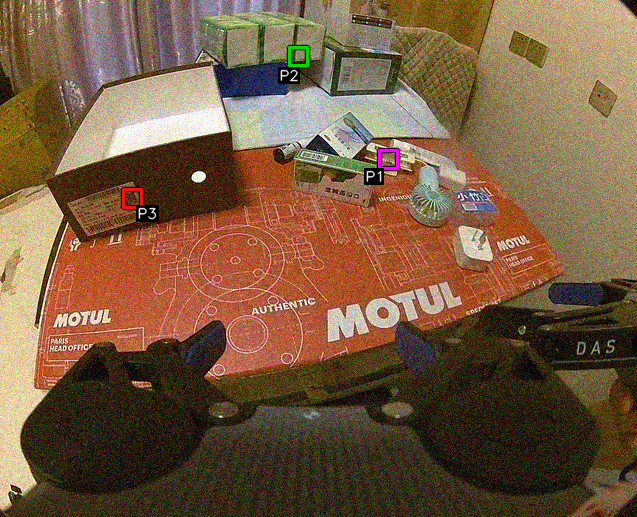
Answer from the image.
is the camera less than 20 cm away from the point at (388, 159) no
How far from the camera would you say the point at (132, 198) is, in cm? 31.9
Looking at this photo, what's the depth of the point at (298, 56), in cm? 59.2
